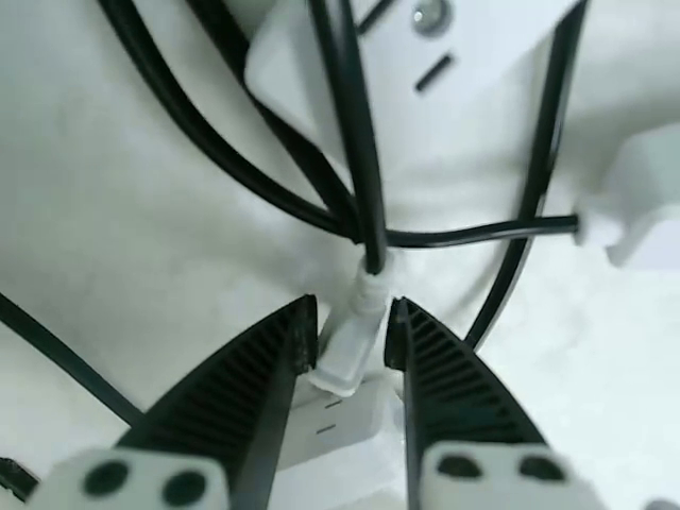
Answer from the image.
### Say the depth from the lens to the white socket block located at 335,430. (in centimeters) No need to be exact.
Approx. 14 centimeters.

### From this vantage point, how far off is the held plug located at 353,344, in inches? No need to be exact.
Approx. 5 inches.

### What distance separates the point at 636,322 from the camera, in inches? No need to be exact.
Approx. 5 inches.

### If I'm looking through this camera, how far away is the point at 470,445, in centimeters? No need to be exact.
Approx. 8 centimeters.

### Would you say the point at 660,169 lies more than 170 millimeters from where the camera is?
No.

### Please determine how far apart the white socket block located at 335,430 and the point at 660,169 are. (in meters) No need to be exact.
Approx. 0.10 meters.

